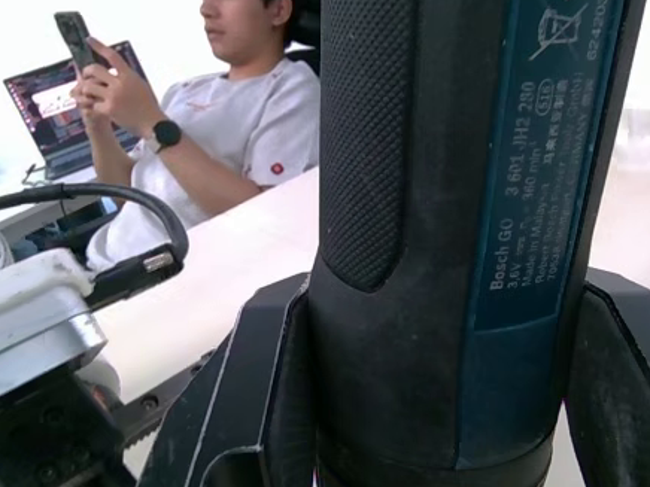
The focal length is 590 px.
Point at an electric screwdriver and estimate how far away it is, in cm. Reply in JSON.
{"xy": [446, 279], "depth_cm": 6.6}
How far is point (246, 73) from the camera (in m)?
1.073
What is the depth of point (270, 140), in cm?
95.1
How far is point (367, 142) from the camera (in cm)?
6.4
